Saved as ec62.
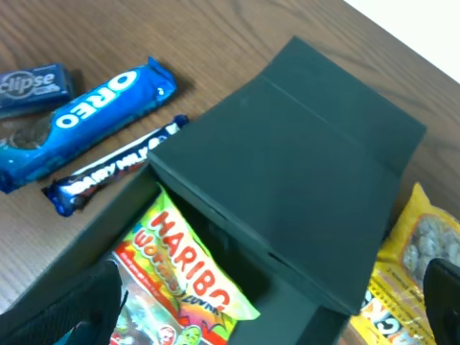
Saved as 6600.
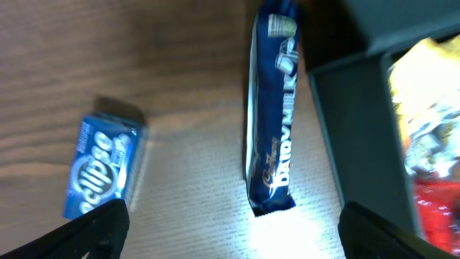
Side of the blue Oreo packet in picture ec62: left.
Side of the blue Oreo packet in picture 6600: left.
